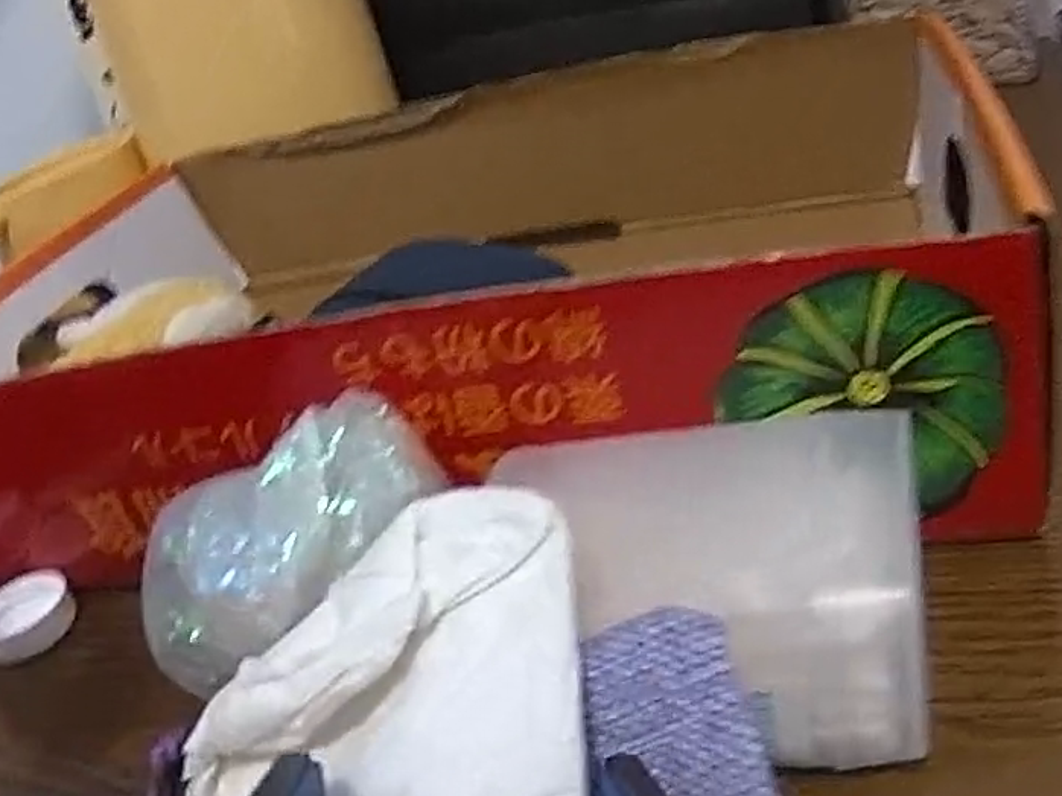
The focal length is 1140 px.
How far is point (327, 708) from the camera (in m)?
0.15
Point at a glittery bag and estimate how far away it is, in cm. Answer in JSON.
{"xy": [274, 539], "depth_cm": 20.5}
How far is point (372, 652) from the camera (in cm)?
15.4
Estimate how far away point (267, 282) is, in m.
0.50
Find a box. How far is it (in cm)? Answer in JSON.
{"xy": [610, 391], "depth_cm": 22.5}
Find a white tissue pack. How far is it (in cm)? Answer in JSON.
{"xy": [431, 758], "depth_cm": 14.1}
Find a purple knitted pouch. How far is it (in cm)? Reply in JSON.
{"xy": [680, 711], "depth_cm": 14.7}
